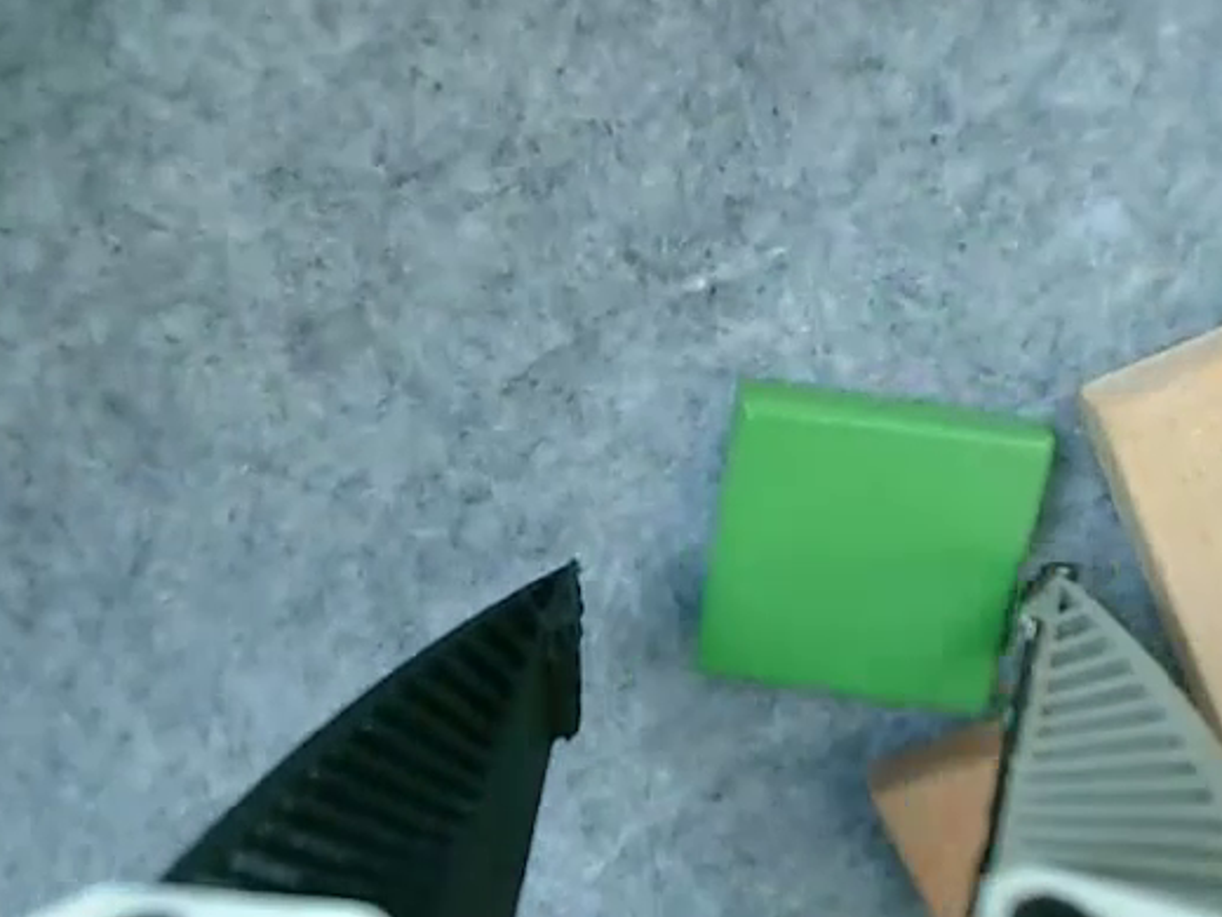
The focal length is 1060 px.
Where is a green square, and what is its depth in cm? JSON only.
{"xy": [870, 546], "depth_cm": 12.2}
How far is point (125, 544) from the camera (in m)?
0.14
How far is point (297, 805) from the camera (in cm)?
8.9
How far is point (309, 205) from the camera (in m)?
0.13
